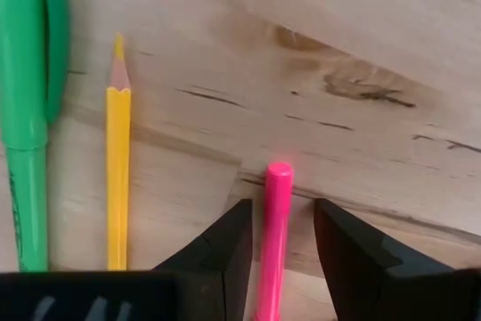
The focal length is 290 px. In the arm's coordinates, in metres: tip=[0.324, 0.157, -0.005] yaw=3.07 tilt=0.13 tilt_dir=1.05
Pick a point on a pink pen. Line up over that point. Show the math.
Pink pen: pixel (279, 172)
Where the gripper would land: (287, 211)
Error right in the picture ≈ -0.003 m
Error up in the picture ≈ 0.017 m
Picture right, in the arm's axes = (cos(yaw), sin(yaw)) = (cos(3.07), sin(3.07)) = (-0.997, 0.072)
Picture up, in the arm's axes = (-sin(yaw), cos(yaw)) = (-0.072, -0.997)
Move = error right × picture right + error up × picture up = -0.003 × (-0.997, 0.072) + 0.017 × (-0.072, -0.997) = (0.002, -0.017) m
Goal = tip + move = (0.324, 0.157) + (0.002, -0.017) = (0.326, 0.140) m
Length of the move = √(0.002² + (-0.017)²) = 0.017 m
Lined up already (within 0.02 m)? 0.017 < 0.02, so yes
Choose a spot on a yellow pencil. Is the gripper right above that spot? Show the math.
Yellow pencil: pixel (118, 90)
Where the gripper would land: (287, 211)
Error right in the picture ≈ -0.053 m
Error up in the picture ≈ 0.045 m
Picture right, in the arm's axes = (cos(yaw), sin(yaw)) = (cos(3.07), sin(3.07)) = (-0.997, 0.072)
Picture up, in the arm's axes = (-sin(yaw), cos(yaw)) = (-0.072, -0.997)
Move = error right × picture right + error up × picture up = -0.053 × (-0.997, 0.072) + 0.045 × (-0.072, -0.997) = (0.050, -0.049) m
Goal = tip + move = (0.324, 0.157) + (0.050, -0.049) = (0.374, 0.108) m
Length of the move = √(0.050² + (-0.049)²) = 0.070 m
Lined up (within 0.02 m)? 0.070 ≥ 0.02, so no
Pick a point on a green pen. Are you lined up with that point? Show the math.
Green pen: pixel (29, 21)
Where the gripper would land: (287, 211)
Error right in the picture ≈ -0.070 m
Error up in the picture ≈ 0.064 m
Picture right, in the arm's axes = (cos(yaw), sin(yaw)) = (cos(3.07), sin(3.07)) = (-0.997, 0.072)
Picture up, in the arm's axes = (-sin(yaw), cos(yaw)) = (-0.072, -0.997)
Move = error right × picture right + error up × picture up = -0.070 × (-0.997, 0.072) + 0.064 × (-0.072, -0.997) = (0.065, -0.069) m
Goal = tip + move = (0.324, 0.157) + (0.065, -0.069) = (0.389, 0.088) m
Length of the move = √(0.065² + (-0.069)²) = 0.095 m
Lined up (within 0.02 m)? 0.095 ≥ 0.02, so no
